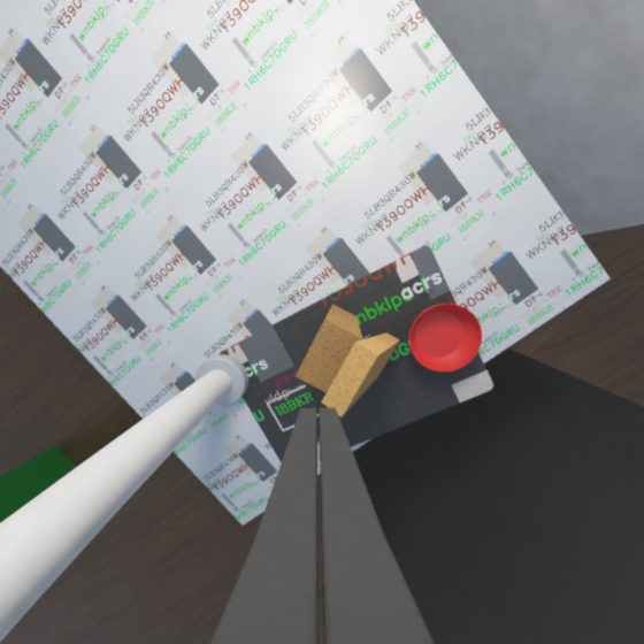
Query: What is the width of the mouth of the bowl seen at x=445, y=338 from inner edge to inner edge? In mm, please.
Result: approximately 102 millimetres
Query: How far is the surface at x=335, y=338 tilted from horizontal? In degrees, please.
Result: approximately 0 degrees
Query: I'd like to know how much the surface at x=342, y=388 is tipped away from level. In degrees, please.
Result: approximately 20 degrees
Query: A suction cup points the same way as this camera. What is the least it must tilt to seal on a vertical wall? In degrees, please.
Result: approximately 79 degrees
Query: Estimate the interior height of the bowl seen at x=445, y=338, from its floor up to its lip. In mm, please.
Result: approximately 25 millimetres
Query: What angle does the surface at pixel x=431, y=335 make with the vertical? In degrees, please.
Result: approximately 90 degrees
